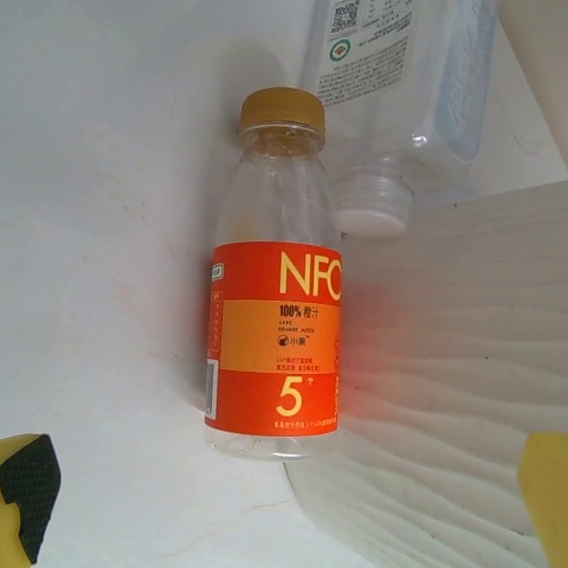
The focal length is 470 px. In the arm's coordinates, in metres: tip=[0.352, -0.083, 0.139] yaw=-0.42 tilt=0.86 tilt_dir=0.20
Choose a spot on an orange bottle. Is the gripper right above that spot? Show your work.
Orange bottle: at (276, 337)
Where the gripper would land: (78, 377)
Offset right in the picture ≈ 0.056 m
Offset up in the picture ≈ 0.015 m
Picture right, in the arm's axes = (cos(yaw), sin(yaw)) = (cos(-0.42), sin(-0.42)) = (0.913, -0.408)
Picture up, in the arm's axes = (-sin(yaw), cos(yaw)) = (0.408, 0.913)
Move = offset right × picture right + offset up × picture up = 0.056 × (0.913, -0.408) + 0.015 × (0.408, 0.913) = (0.057, -0.009) m
Goal = tip + move = (0.352, -0.083) + (0.057, -0.009) = (0.409, -0.092) m
Distance to move = √(0.057² + (-0.009)²) = 0.058 m
Lined up (within 0.02 m)? 0.058 ≥ 0.02, so no
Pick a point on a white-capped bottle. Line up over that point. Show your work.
White-capped bottle: at (408, 83)
Where the gripper would land: (78, 377)
Offset right in the picture ≈ 0.123 m
Offset up in the picture ≈ 0.127 m
Picture right, in the arm's axes = (cos(yaw), sin(yaw)) = (cos(-0.42), sin(-0.42)) = (0.913, -0.408)
Picture up, in the arm's axes = (-sin(yaw), cos(yaw)) = (0.408, 0.913)
Move = offset right × picture right + offset up × picture up = 0.123 × (0.913, -0.408) + 0.127 × (0.408, 0.913) = (0.164, 0.066) m
Goal = tip + move = (0.352, -0.083) + (0.164, 0.066) = (0.516, -0.017) m
Distance to move = √(0.164² + 0.066²) = 0.177 m
Lined up before moving (within 0.02 m)? 0.177 ≥ 0.02, so no
